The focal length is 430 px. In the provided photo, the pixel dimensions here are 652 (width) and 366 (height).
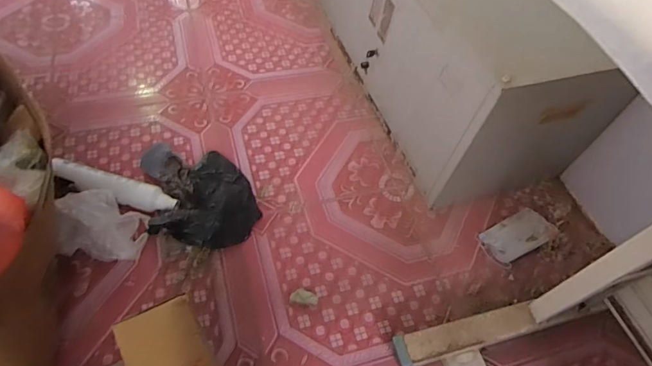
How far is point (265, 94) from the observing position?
116.7 cm

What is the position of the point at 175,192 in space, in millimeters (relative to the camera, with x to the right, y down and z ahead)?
(-339, 22, 947)

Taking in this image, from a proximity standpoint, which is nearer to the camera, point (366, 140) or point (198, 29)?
point (366, 140)

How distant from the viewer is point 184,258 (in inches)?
34.48

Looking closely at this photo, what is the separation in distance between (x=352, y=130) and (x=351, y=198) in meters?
0.210

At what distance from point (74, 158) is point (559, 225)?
1168 mm

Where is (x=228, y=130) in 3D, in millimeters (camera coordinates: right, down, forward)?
(-251, -134, 1082)

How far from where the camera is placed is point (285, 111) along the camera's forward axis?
114.1 centimetres

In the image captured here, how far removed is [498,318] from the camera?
808mm

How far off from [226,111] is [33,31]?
24.52 inches

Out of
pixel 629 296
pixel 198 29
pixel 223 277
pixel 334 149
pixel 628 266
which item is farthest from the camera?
pixel 198 29

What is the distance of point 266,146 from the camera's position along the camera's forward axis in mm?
1079

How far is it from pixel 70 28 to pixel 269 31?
59.5cm

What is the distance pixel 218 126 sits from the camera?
1084 millimetres

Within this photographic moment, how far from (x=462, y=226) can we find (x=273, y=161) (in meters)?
0.472

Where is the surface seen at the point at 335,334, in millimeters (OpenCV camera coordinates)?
(18, 292, 835)

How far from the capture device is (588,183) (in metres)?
1.033

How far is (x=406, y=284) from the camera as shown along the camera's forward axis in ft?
2.966

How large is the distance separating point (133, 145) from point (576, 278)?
3.183 ft

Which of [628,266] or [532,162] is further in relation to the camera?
[532,162]

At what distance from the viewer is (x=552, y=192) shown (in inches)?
42.55

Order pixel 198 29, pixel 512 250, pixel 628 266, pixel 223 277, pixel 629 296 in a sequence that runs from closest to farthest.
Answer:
pixel 628 266 → pixel 629 296 → pixel 223 277 → pixel 512 250 → pixel 198 29

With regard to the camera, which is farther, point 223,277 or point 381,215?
point 381,215
